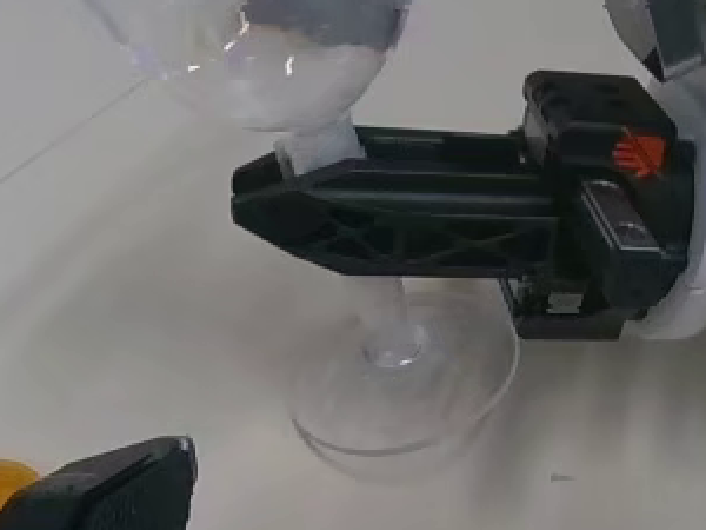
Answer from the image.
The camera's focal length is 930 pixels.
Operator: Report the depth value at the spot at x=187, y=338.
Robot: About 287 millimetres.
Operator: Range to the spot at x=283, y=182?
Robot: The camera is 217 millimetres from the spot at x=283, y=182.
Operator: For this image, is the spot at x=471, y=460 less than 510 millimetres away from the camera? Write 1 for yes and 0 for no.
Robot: 1
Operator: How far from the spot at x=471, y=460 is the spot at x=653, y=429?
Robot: Roughly 57 millimetres in a straight line.
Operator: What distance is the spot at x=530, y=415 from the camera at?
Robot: Looks like 264 millimetres.
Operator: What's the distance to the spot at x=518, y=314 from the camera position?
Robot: About 247 millimetres from the camera.
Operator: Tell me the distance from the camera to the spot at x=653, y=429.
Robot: It's about 262 millimetres away.
